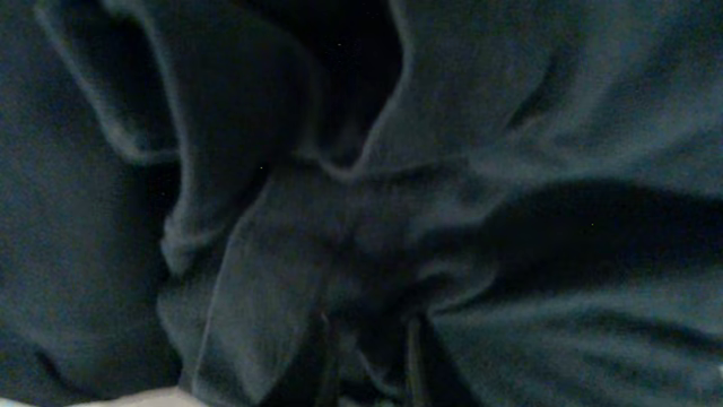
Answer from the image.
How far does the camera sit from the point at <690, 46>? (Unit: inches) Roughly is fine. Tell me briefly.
3 inches, roughly.
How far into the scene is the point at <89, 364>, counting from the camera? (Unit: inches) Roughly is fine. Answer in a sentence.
The point at <89, 364> sits about 6 inches away.
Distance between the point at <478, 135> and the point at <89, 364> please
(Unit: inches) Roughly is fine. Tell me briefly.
About 7 inches, straight-line.
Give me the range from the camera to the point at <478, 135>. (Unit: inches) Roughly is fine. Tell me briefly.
Maybe 4 inches.
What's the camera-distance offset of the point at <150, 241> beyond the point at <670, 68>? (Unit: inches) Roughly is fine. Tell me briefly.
Close to 2 inches.
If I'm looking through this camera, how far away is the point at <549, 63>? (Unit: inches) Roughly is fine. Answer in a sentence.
I'd say 4 inches.
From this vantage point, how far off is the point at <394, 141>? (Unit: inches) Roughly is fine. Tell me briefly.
About 4 inches.
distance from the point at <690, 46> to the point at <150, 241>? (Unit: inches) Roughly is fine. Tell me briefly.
Straight line: 7 inches.
